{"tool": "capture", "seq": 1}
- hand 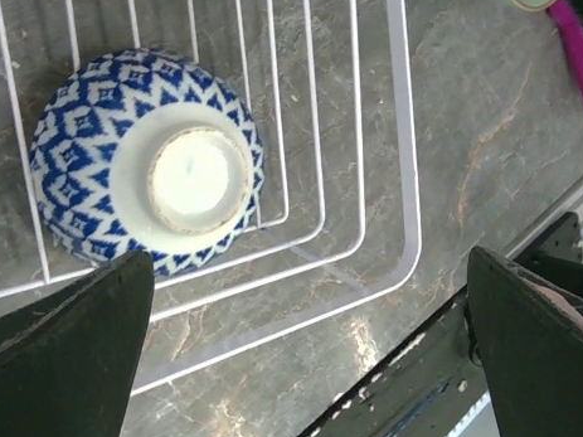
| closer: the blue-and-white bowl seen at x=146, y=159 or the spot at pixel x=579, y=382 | The spot at pixel x=579, y=382. |
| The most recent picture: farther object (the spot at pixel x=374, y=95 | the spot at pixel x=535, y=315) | The spot at pixel x=374, y=95. |
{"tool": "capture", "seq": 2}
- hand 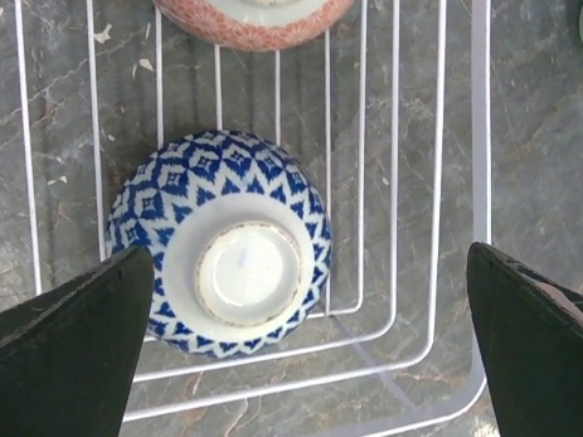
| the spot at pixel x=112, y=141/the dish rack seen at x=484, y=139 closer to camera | The dish rack seen at x=484, y=139. |
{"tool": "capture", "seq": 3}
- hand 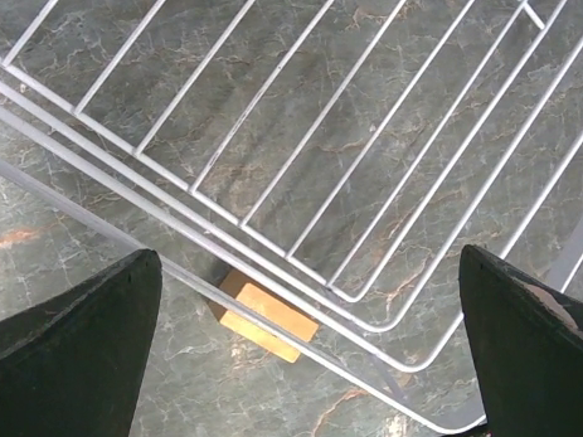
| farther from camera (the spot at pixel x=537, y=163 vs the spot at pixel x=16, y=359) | The spot at pixel x=537, y=163. |
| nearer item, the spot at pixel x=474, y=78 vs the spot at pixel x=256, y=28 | The spot at pixel x=256, y=28. |
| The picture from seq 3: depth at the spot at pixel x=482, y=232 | 35 cm. |
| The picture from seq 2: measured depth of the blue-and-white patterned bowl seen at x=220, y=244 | 23 cm. |
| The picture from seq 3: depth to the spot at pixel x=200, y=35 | 26 cm. |
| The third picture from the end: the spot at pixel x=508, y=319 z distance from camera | 11 cm. |
